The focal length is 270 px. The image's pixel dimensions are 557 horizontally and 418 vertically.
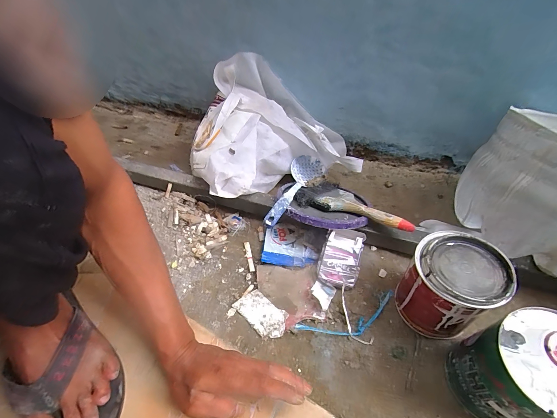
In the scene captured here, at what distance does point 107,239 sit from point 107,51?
0.61m

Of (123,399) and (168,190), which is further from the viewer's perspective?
(168,190)

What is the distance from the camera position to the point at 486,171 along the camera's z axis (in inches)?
16.12

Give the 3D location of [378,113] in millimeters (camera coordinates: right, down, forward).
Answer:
(217, -205, 583)

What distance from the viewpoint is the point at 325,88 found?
0.58 m

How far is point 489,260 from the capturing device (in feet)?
1.05

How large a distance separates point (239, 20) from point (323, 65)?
0.621ft

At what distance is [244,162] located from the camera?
1.736 feet

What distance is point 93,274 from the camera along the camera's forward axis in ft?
1.55

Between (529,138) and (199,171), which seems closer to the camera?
(529,138)

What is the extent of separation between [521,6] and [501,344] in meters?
0.48

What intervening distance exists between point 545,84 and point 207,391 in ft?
2.22

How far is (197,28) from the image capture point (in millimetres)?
586

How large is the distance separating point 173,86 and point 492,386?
2.756 ft

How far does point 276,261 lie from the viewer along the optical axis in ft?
1.57

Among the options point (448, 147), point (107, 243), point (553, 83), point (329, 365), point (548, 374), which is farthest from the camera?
point (448, 147)

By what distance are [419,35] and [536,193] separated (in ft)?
1.06

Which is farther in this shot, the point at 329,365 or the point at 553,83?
the point at 553,83

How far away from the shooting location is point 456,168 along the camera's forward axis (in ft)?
1.94

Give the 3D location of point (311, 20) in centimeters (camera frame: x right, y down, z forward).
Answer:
(6.3, -35.6, 51.6)

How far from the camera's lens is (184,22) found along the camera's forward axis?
0.58 metres

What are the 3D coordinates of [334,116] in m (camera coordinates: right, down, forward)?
(0.128, -0.209, 0.613)

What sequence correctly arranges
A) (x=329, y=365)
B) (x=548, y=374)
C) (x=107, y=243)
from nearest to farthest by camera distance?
1. (x=548, y=374)
2. (x=107, y=243)
3. (x=329, y=365)
